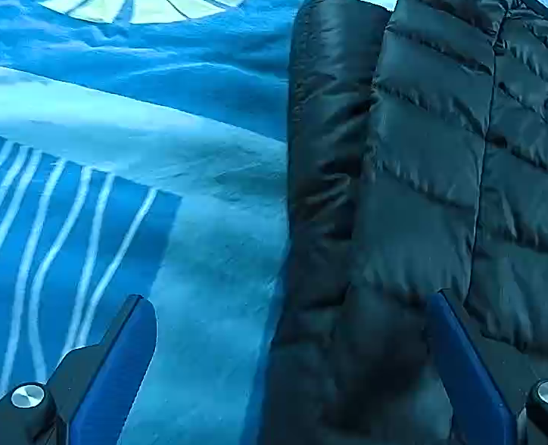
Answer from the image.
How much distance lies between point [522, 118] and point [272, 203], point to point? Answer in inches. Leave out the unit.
4.3
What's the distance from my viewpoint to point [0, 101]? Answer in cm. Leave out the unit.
19.3
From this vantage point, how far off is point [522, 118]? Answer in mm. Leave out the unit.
165
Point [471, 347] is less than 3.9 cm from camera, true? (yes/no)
no
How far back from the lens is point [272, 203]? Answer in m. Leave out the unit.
0.188
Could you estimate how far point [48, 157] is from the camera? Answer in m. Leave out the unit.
0.181
